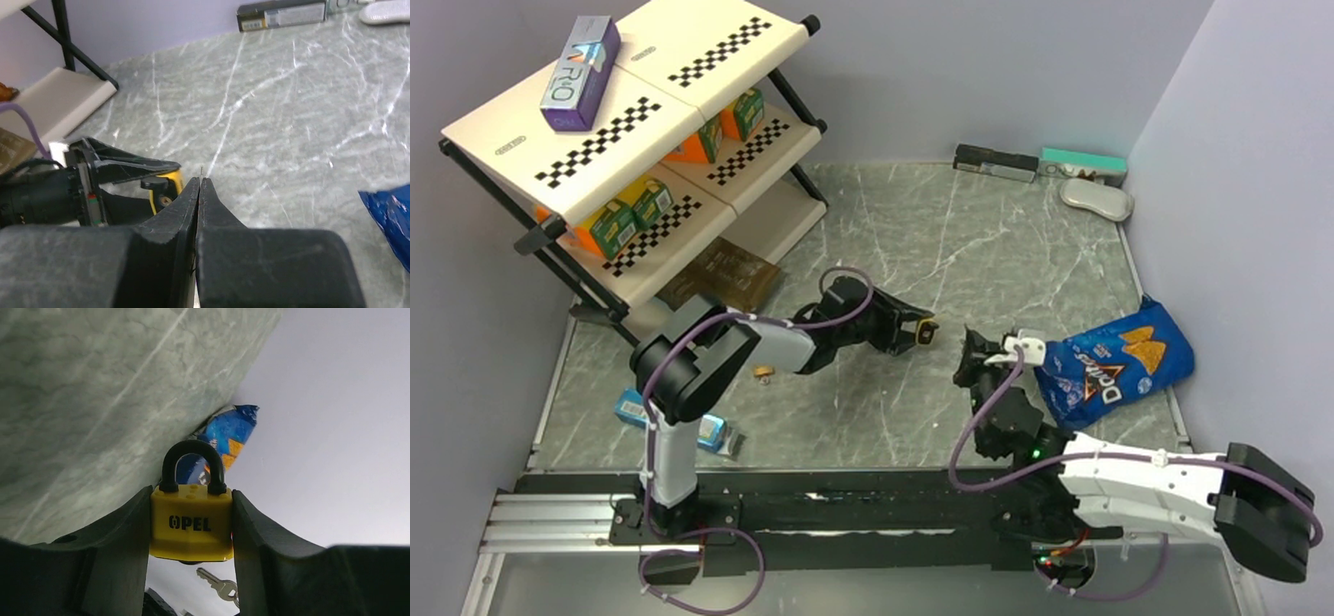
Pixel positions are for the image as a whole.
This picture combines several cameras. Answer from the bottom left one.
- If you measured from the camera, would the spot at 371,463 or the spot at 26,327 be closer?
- the spot at 26,327
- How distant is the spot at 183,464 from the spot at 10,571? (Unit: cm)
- approximately 31.4 cm
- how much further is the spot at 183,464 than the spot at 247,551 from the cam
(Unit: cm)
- approximately 26.8 cm
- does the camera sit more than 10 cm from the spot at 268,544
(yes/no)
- no
